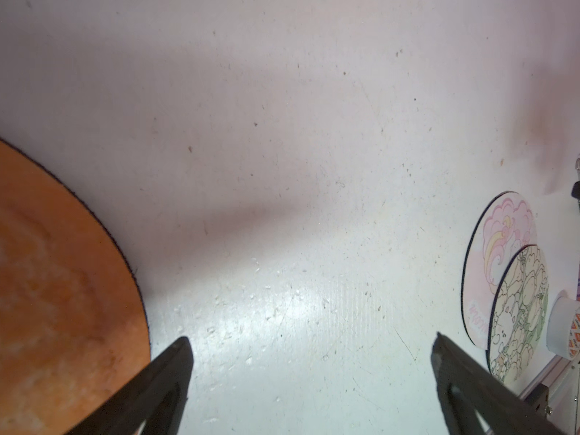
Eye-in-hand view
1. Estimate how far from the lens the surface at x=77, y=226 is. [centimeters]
Measured from the camera, the surface at x=77, y=226 is 10.2 centimeters away.
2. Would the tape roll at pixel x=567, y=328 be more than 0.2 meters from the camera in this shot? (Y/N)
Y
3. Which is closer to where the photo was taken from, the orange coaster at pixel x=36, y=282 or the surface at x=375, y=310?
Of the orange coaster at pixel x=36, y=282 and the surface at x=375, y=310, the lower depth value goes to the orange coaster at pixel x=36, y=282.
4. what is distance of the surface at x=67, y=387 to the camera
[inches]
The z-distance from the camera to the surface at x=67, y=387 is 4.2 inches.
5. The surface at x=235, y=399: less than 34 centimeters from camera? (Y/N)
Y
